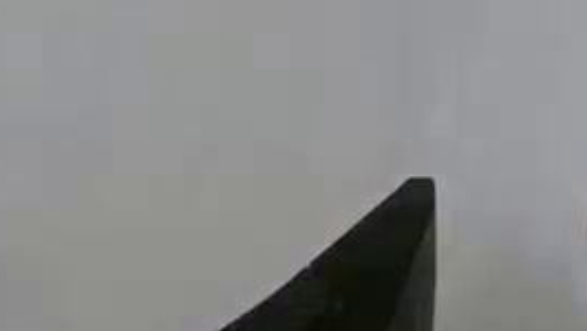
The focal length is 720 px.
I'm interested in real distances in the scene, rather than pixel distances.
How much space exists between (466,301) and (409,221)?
0.152 metres

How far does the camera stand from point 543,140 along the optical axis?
232 millimetres

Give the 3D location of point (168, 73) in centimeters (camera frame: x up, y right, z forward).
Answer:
(3.6, -4.6, 28.4)

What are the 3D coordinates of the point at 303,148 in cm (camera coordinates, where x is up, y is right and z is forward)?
(0.6, 0.5, 25.9)

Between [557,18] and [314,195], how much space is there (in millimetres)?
106

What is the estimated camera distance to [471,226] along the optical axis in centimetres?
23.4

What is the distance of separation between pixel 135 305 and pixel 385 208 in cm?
18.9

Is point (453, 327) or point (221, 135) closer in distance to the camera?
point (453, 327)

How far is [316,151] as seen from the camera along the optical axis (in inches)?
10.09

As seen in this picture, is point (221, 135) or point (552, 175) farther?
point (221, 135)

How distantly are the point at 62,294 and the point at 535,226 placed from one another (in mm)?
167

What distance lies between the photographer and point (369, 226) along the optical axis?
8.9 cm

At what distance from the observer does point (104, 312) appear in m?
0.271

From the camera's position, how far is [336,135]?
256mm

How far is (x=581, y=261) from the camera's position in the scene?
8.67 inches

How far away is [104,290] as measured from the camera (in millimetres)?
273

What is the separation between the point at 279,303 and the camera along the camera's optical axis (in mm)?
72

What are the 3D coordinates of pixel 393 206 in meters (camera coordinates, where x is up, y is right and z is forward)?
(-0.005, 0.014, 0.096)

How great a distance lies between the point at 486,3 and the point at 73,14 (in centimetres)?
16.6

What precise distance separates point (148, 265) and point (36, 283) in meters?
0.043
